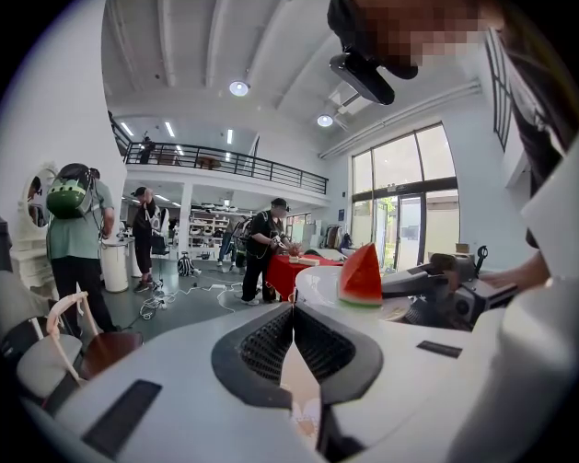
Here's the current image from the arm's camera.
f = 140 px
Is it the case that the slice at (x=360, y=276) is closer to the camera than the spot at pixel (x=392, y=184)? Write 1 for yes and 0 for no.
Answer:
1
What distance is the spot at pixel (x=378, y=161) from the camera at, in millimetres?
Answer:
It's about 4126mm away.
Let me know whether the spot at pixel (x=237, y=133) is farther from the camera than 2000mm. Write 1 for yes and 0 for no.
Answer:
1
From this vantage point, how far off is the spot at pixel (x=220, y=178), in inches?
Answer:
About 156in.
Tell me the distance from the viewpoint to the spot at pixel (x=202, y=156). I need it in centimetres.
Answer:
I'd estimate 394cm.
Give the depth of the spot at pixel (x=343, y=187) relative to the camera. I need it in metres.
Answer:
Close to 5.00m.
